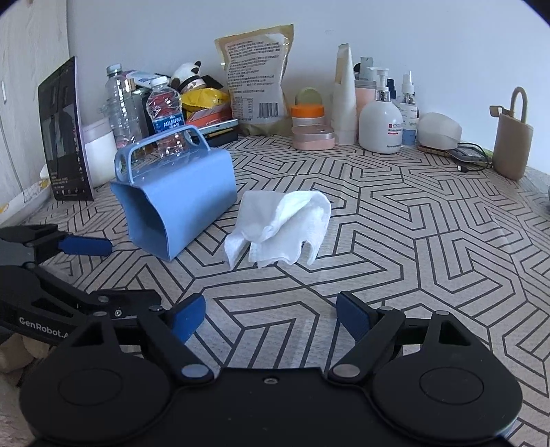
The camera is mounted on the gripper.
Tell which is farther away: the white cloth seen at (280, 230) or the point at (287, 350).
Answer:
the white cloth seen at (280, 230)
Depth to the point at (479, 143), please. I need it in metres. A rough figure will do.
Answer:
Approximately 0.41 m.
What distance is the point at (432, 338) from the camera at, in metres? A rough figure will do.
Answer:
Looks like 0.06 m.
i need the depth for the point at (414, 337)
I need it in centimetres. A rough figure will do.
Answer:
Approximately 8 cm.
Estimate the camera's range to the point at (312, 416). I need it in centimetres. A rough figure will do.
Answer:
I'd say 4 cm.
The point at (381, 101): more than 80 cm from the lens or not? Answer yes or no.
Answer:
no
